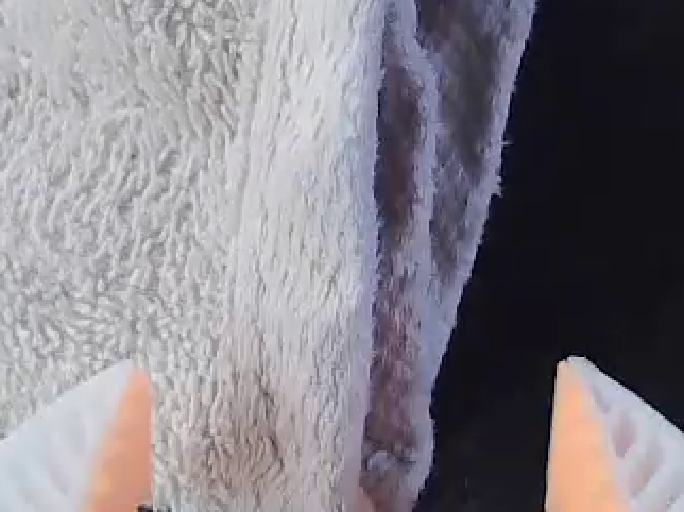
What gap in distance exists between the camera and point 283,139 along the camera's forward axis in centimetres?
10.6

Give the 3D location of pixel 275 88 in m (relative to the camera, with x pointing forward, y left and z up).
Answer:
(0.106, 0.006, 0.015)

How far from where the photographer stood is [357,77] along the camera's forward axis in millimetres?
99

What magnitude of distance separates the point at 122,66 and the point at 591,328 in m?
0.059

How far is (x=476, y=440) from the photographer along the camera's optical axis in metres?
0.136

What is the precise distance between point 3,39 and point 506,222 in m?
0.061

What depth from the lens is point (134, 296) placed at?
12.1 centimetres

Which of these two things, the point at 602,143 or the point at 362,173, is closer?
the point at 362,173

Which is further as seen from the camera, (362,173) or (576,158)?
(576,158)

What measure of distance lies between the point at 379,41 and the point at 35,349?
5.7 cm

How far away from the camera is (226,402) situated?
116 mm

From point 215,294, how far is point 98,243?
1.6 cm

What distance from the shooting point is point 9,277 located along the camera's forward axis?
0.424 feet

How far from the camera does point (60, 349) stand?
0.128 metres

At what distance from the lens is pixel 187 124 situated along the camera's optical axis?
0.114m

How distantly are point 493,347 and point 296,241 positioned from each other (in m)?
0.037

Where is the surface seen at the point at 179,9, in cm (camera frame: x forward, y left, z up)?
(11.2, 1.6, 2.4)

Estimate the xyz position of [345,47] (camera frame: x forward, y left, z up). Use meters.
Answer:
(0.100, 0.000, 0.018)

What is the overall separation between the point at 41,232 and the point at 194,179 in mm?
22

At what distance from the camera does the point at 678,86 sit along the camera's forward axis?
0.125 meters
